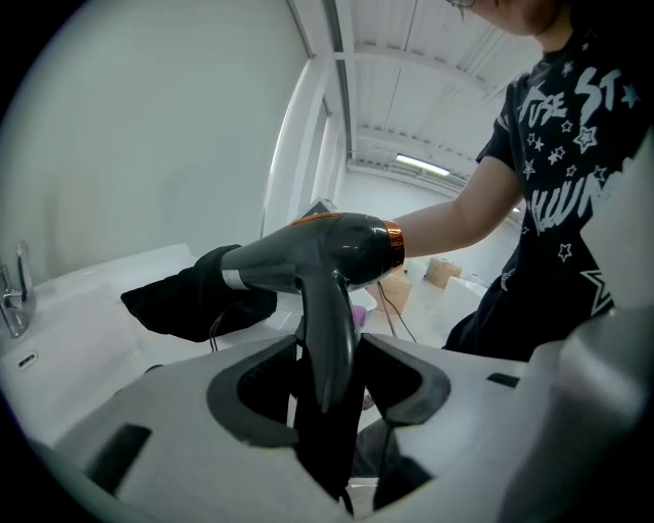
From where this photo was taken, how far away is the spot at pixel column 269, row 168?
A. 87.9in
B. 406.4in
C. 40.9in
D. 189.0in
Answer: C
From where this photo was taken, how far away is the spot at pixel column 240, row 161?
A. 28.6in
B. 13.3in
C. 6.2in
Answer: A
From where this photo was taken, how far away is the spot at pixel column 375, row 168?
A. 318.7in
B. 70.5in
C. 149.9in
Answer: C
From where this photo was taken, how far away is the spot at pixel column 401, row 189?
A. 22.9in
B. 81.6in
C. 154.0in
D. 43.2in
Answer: C
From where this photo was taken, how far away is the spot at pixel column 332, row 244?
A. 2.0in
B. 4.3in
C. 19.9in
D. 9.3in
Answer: B
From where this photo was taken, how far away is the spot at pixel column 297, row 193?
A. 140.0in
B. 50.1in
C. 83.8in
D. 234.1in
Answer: B
